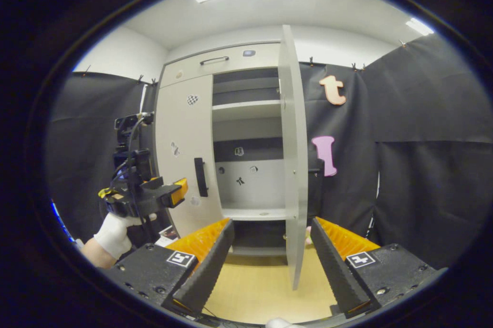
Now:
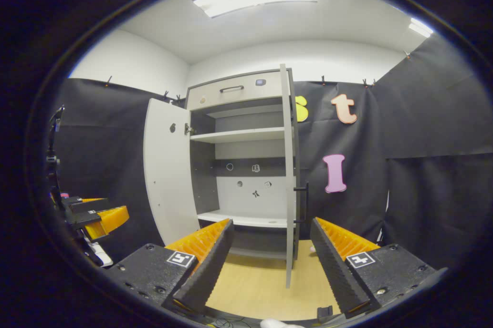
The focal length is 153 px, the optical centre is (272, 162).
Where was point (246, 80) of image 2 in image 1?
[232, 51]
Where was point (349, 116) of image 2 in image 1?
[338, 97]
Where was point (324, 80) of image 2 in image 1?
[312, 61]
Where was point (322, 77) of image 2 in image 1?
[310, 59]
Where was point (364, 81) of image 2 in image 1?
[353, 65]
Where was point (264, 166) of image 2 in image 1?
[248, 148]
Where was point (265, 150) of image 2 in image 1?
[249, 130]
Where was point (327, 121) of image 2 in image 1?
[315, 101]
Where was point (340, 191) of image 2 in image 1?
[330, 175]
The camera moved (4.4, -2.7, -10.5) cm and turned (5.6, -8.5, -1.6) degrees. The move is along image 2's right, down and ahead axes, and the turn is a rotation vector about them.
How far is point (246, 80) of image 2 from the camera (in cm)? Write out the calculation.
In image 1: (232, 51)
Lens distortion: too large to triangulate
Estimated depth ≈ 60.2 cm
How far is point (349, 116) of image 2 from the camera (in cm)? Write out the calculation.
In image 1: (338, 97)
Lens distortion: too large to triangulate
Estimated depth ≈ 103.7 cm
